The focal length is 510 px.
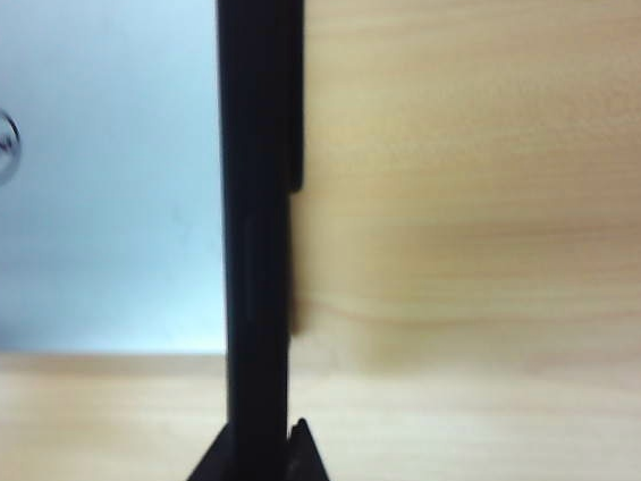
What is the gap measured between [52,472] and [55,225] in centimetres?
14.3

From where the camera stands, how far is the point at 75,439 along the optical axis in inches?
11.33

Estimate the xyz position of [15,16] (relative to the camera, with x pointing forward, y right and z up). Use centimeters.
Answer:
(27.4, -16.2, 11.9)

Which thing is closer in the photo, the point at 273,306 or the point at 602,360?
the point at 273,306

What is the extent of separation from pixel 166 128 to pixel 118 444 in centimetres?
17.0

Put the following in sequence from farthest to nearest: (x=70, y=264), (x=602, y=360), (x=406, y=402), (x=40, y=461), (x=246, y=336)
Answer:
1. (x=40, y=461)
2. (x=70, y=264)
3. (x=406, y=402)
4. (x=602, y=360)
5. (x=246, y=336)

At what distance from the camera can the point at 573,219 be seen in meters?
0.207

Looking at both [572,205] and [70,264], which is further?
[70,264]

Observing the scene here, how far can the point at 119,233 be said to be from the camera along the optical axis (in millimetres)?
253

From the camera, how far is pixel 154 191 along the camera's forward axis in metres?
0.247

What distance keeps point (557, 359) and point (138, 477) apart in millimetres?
217

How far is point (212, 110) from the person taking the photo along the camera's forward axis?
0.236 meters

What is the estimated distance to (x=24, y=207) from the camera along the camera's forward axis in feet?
0.893

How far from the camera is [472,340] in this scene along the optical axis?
0.220 m

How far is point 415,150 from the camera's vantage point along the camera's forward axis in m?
0.226

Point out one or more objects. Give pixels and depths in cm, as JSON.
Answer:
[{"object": "phone", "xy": [253, 197], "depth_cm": 7.8}]

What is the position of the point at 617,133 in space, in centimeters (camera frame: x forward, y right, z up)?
(20.1, 11.5, 4.1)

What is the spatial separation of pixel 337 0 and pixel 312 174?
80mm
